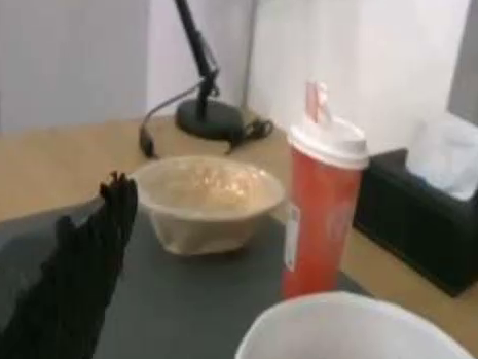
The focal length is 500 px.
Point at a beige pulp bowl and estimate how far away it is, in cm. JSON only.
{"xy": [190, 193], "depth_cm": 70.9}
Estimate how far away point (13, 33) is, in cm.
120.8
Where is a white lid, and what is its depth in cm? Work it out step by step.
Location: (334, 142)
Endpoints: (304, 116), (366, 143)
Size in the image = sqrt((366 - 304)**2 + (143 - 116)**2) = 68 px
Actual size ~ 6.7 cm
Depth = focal length * actual size / size in the image = 500 * 6.7 / 68 = 49.3 cm
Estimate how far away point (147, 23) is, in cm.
144.5
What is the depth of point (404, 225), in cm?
77.5
